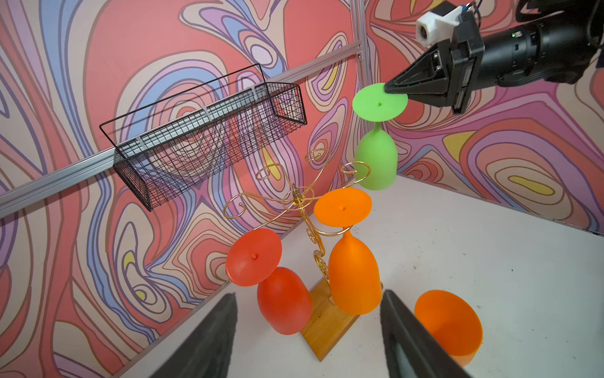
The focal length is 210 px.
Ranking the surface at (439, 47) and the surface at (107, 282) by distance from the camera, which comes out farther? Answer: The surface at (107, 282)
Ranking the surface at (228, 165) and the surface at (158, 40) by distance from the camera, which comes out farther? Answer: The surface at (228, 165)
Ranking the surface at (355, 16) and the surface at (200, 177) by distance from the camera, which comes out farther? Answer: The surface at (355, 16)
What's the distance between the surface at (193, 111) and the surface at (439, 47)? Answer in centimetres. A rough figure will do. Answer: Approx. 52 centimetres
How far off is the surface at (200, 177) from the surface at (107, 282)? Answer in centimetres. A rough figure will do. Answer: Approx. 31 centimetres
